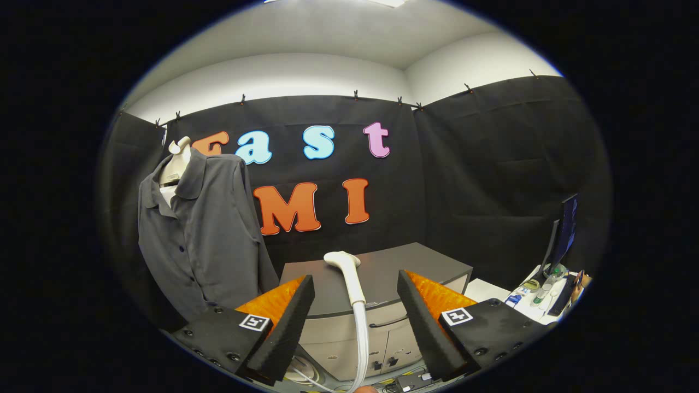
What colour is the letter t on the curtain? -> Pink or light purple
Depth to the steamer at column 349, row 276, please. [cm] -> 42.2 centimetres
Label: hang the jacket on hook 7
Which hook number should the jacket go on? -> The jacket should go on hook 7.
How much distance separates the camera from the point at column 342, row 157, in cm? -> 116.1 centimetres
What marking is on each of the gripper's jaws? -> A black and white square marker
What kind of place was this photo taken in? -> It is an indoor space with black curtains hung along the walls.
